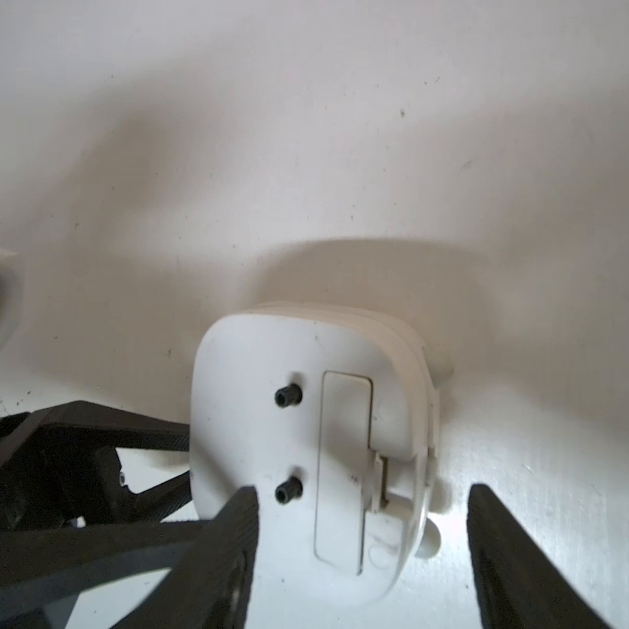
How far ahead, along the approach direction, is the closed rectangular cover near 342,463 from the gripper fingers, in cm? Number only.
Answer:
1.1
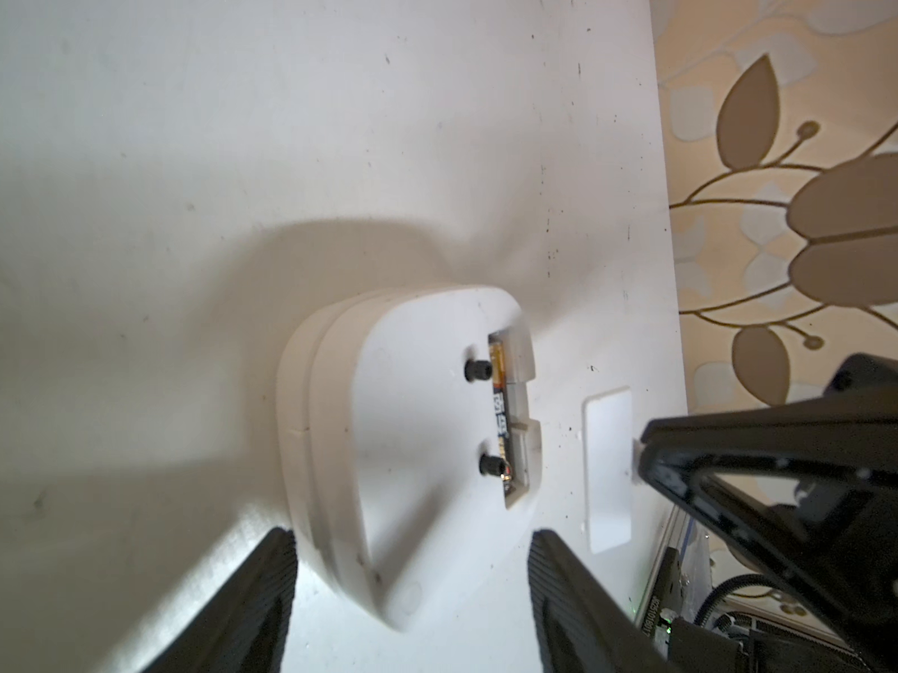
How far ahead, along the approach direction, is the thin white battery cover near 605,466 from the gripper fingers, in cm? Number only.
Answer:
15.8
